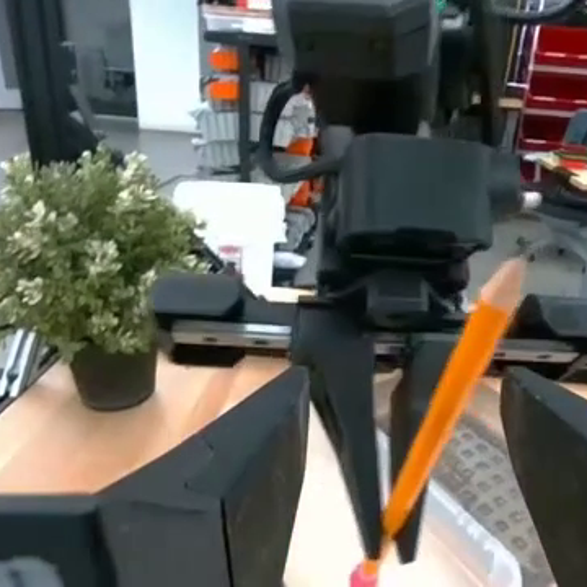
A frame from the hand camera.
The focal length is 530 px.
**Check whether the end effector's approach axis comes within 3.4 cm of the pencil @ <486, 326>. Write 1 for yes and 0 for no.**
1

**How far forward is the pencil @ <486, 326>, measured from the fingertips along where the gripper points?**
It's 1.5 cm.

